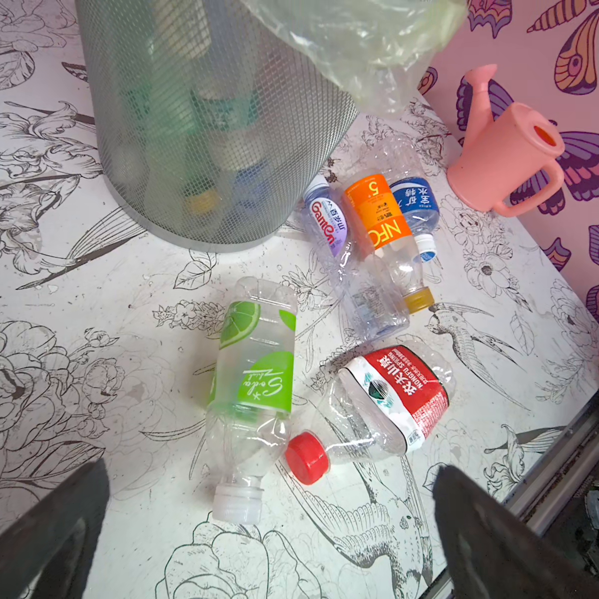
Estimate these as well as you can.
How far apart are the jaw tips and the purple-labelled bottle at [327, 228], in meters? About 0.290 meters.
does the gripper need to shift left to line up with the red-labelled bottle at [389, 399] Nope.
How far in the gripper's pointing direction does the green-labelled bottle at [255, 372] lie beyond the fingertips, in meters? About 0.128 meters.
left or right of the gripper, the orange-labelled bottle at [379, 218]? Right.
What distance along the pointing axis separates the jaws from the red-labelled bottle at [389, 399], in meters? About 0.163 meters.
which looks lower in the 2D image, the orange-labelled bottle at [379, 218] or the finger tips The finger tips.
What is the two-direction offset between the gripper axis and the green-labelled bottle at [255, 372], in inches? 0.5 inches to the left, then 2.6 inches down.
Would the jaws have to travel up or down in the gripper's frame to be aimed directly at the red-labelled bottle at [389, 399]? Down.
